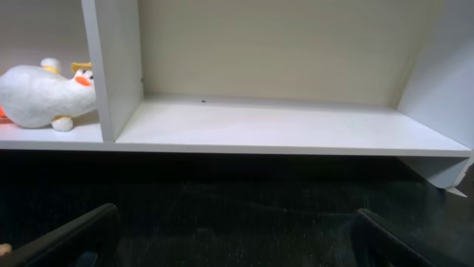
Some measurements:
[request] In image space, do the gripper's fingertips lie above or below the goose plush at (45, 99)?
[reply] Below.
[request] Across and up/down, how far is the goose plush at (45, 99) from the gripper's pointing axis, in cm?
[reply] left 23.0, down 2.3
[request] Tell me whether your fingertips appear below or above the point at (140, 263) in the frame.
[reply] Above.
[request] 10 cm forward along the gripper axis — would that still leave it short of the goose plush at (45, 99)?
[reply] Yes.
